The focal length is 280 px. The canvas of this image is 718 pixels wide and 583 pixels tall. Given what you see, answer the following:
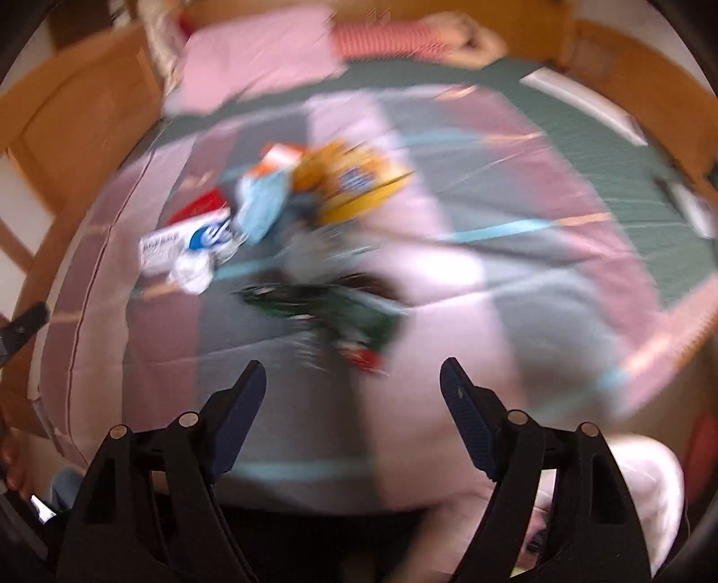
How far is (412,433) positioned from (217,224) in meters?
0.284

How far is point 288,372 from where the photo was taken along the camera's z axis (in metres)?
0.225

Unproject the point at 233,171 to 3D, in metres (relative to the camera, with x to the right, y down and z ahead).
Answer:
(-0.200, -0.195, 0.388)

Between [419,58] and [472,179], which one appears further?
[419,58]

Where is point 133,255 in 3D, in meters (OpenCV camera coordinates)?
(-0.341, -0.054, 0.321)

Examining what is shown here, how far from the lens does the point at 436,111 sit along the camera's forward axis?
0.433 meters

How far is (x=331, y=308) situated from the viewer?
21.1 cm

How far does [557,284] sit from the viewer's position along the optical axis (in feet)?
0.778

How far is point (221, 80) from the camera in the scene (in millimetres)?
537

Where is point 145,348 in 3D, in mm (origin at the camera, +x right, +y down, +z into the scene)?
(-241, 66, 243)

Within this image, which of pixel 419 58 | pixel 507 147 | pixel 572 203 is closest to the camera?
pixel 572 203

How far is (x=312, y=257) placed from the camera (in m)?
0.265

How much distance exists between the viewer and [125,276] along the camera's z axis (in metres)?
0.302

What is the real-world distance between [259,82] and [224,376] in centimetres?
74.1

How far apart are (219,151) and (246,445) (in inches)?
19.42

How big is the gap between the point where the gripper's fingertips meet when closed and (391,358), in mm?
100

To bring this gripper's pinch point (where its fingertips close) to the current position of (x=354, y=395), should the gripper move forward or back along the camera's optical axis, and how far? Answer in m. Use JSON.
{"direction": "forward", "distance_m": 0.081}

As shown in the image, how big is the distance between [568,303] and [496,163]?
0.769 feet

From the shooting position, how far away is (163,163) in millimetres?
464

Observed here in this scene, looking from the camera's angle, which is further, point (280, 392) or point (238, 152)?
point (238, 152)

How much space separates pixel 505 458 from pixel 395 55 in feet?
3.553

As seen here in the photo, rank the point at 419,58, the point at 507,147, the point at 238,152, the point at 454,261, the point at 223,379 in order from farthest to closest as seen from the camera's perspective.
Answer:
the point at 419,58, the point at 238,152, the point at 507,147, the point at 454,261, the point at 223,379

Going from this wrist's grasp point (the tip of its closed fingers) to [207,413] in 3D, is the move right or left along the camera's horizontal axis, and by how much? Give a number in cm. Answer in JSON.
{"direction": "left", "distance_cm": 4.9}

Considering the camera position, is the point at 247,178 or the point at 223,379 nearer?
the point at 223,379

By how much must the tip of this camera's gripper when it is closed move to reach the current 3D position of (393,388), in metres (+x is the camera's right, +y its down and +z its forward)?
(0.029, 0.041, 0.082)

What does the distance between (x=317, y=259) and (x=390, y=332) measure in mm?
100

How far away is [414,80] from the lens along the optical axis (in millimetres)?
545
